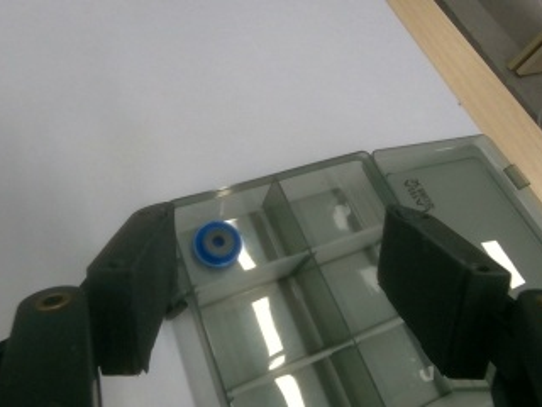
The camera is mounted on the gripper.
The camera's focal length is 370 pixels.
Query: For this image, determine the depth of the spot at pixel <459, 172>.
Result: about 28.8 cm
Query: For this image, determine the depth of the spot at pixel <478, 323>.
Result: about 7.3 cm
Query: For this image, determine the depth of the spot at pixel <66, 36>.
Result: about 28.1 cm
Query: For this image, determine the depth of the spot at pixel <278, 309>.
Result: about 21.7 cm
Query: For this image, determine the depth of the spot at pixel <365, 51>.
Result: about 34.7 cm
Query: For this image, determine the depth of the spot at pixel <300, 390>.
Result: about 19.9 cm
